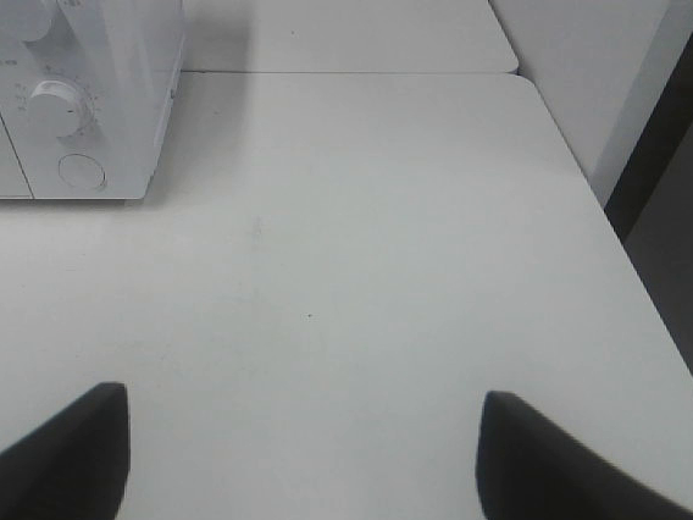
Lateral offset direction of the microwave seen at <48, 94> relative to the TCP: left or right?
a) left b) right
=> a)
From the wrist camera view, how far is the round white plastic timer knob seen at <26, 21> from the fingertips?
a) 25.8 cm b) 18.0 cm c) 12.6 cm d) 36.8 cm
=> d)
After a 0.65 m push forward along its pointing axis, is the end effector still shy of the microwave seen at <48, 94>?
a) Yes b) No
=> b)
